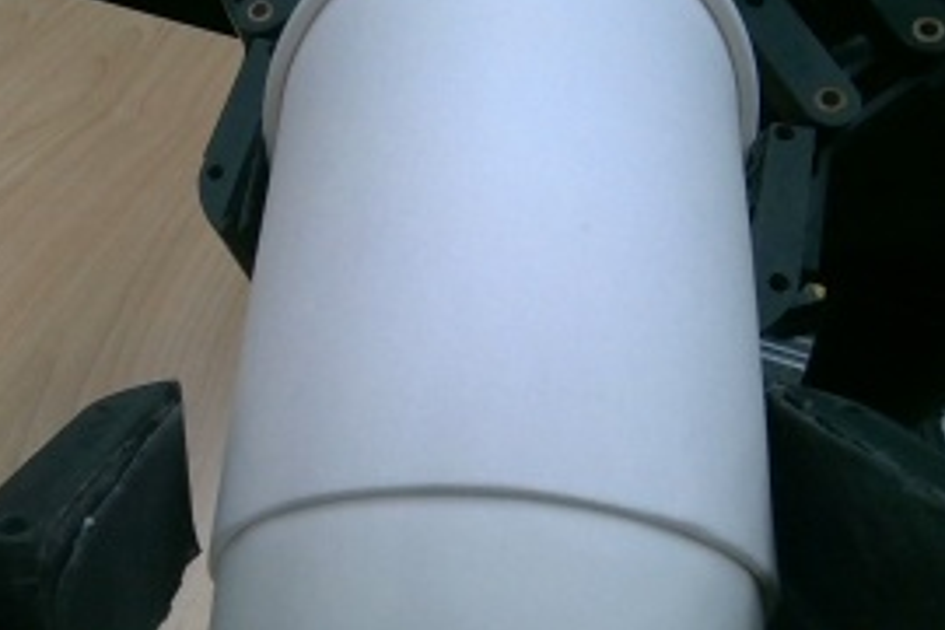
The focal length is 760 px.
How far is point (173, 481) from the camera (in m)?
0.09
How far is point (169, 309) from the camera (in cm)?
33.4
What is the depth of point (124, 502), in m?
0.08
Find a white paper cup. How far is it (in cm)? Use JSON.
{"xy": [491, 547], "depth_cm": 5.9}
